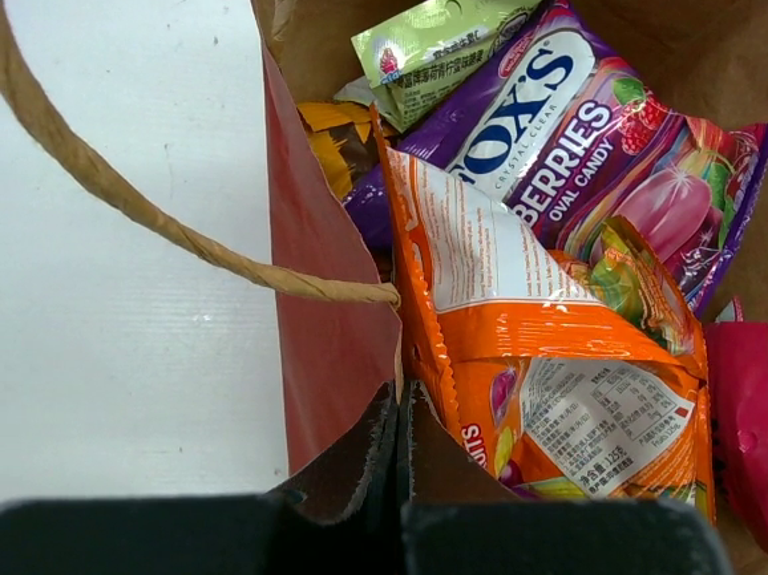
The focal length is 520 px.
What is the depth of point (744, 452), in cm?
18.8
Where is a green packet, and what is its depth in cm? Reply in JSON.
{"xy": [445, 33], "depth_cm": 20.1}
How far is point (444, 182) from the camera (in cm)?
15.4
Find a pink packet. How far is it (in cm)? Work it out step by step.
Location: (744, 403)
Endpoints: (743, 320), (760, 546)
Apparent span = sqrt((760 - 743)^2 + (546 - 320)^2) = 227 px
True span ≈ 8.5 cm
Distance = focal length * true span / apparent span = 520 * 8.5 / 227 = 19.5 cm
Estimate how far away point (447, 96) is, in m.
0.23
